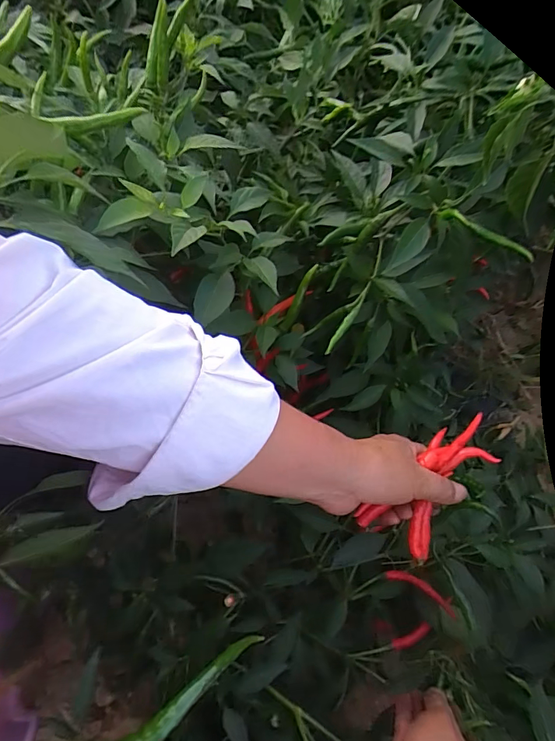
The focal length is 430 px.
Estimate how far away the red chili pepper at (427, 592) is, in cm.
46.0
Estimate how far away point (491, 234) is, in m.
0.294
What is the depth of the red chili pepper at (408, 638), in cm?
45.0
